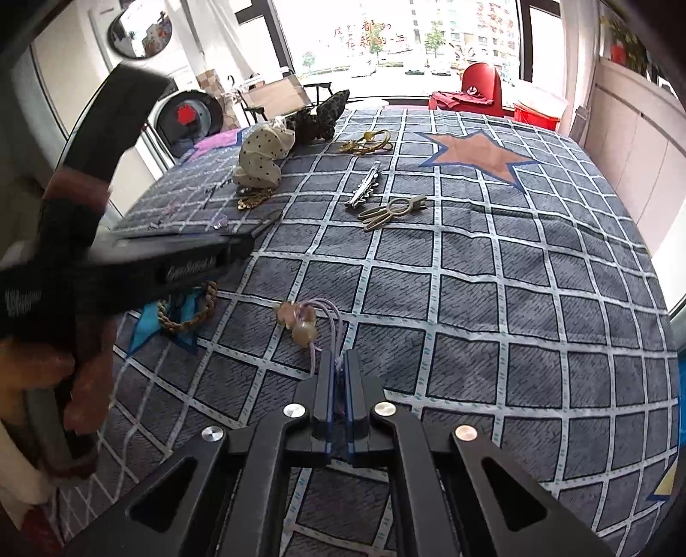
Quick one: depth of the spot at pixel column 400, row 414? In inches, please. 2.8 in
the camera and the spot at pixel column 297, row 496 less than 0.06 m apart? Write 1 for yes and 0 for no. 0
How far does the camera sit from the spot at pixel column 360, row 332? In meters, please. 0.142 m
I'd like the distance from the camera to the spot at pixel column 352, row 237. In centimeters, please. 18.8 cm
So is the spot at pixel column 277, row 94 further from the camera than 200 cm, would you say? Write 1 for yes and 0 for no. 0
